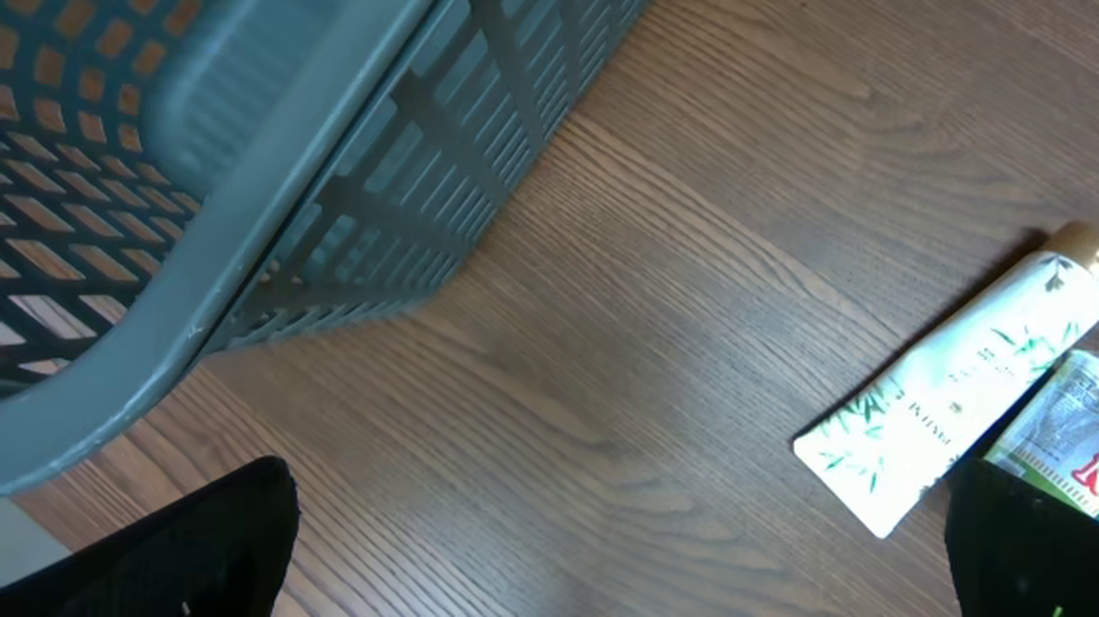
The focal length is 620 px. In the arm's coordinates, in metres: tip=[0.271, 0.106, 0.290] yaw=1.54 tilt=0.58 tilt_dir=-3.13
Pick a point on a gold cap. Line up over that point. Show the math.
Gold cap: at (1098, 252)
Going straight down, the gripper lands at: (623, 386)
Offset right in the picture ≈ 0.266 m
Offset up in the picture ≈ 0.079 m
Picture right, in the arm's axes = (cos(yaw), sin(yaw)) = (cos(1.54), sin(1.54)) = (0.031, 1.000)
Picture up, in the arm's axes = (-sin(yaw), cos(yaw)) = (-1.000, 0.031)
Move = offset right × picture right + offset up × picture up = 0.266 × (0.031, 1.000) + 0.079 × (-1.000, 0.031) = (-0.071, 0.268) m
New position = tip + move = (0.271, 0.106) + (-0.071, 0.268) = (0.200, 0.374) m
Length of the move = √((-0.071)² + 0.268²) = 0.277 m
Lined up before moving (within 0.02 m)? 0.277 ≥ 0.02, so no
